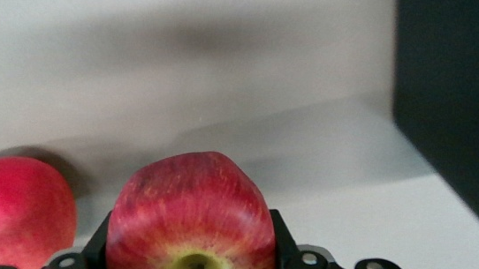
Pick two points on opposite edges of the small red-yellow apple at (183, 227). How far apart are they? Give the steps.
Physical size ~ 6.3 cm
Opposite edges: (108, 227), (274, 227)
Size in the image = 274 - 108 = 166 px
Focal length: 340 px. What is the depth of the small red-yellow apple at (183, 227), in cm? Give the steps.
Depth = focal length * physical size / size in the image = 340 * 6.3 / 166 = 12.9 cm
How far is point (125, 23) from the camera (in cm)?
18.2
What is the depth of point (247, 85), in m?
0.201
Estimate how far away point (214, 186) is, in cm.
13.2
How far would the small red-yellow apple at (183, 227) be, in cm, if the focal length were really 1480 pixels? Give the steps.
Depth = focal length * physical size / size in the image = 1480 * 6.3 / 166 = 56.2 cm
